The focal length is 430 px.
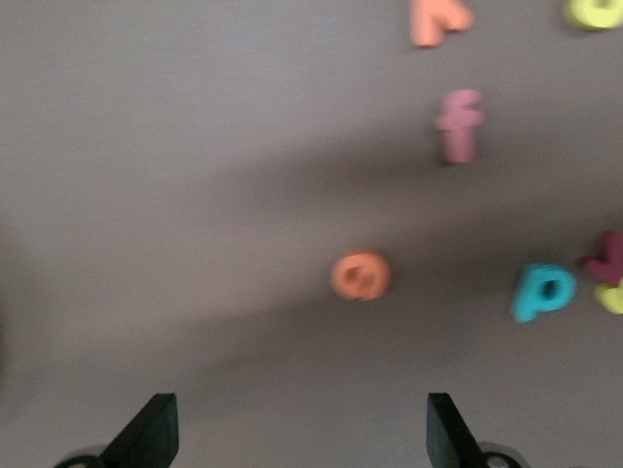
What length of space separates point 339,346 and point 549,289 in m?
0.117

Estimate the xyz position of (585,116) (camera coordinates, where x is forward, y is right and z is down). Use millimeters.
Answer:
(196, 131, -56)

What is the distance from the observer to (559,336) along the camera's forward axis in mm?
227

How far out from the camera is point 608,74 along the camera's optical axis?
0.625 ft

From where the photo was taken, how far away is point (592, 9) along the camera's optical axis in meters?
0.178

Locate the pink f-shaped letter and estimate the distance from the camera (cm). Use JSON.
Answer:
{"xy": [458, 126], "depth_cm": 19.4}

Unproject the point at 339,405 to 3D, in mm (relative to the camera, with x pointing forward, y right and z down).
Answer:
(246, 16, 101)

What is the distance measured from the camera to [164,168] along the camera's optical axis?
0.214 metres

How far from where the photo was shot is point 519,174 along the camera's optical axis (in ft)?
0.672

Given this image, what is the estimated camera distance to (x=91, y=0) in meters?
0.194

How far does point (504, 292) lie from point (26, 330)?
0.873 feet

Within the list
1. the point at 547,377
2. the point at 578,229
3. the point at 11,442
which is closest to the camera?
the point at 578,229

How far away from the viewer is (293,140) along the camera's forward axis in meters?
0.207

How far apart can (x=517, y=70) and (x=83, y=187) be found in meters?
0.218

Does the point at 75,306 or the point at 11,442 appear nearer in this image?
the point at 75,306

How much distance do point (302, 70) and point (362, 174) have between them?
0.184 ft

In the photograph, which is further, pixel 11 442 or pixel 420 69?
pixel 11 442

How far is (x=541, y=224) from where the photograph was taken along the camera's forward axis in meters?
0.211
